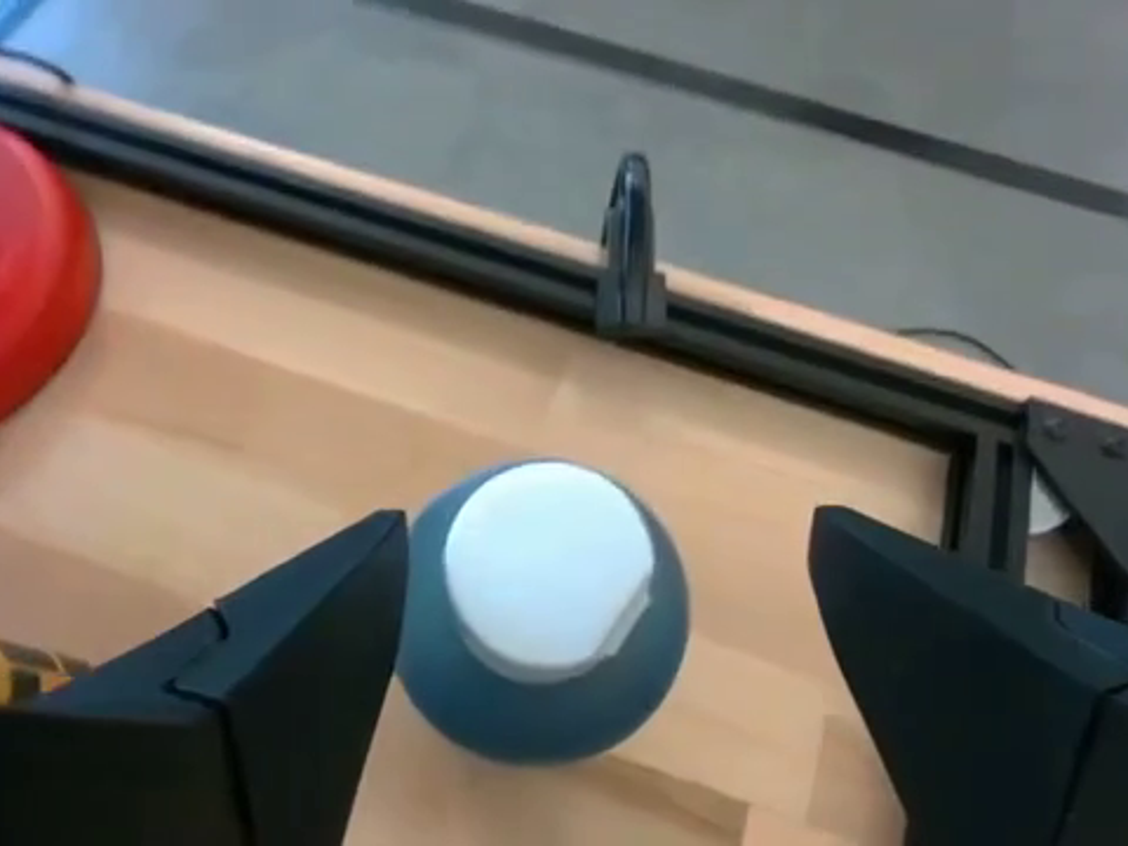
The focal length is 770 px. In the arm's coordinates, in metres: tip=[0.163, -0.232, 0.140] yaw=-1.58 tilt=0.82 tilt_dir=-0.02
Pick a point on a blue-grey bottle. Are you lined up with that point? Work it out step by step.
Blue-grey bottle: pixel (541, 614)
Spot straight below the gripper: (629, 545)
Error right in the picture ≈ -0.012 m
Error up in the picture ≈ -0.010 m
Picture right, in the arm's axes = (cos(yaw), sin(yaw)) = (cos(-1.58), sin(-1.58)) = (-0.009, -1.000)
Picture up, in the arm's axes = (-sin(yaw), cos(yaw)) = (1.000, -0.009)
Move = error right × picture right + error up × picture up = -0.012 × (-0.009, -1.000) + (-0.010) × (1.000, -0.009) = (-0.010, 0.012) m
Target = tip + move = (0.163, -0.232) + (-0.010, 0.012) = (0.153, -0.220) m
Distance to move = √((-0.010)² + 0.012²) = 0.016 m
Lined up (within 0.02 m)? 0.016 < 0.02, so yes
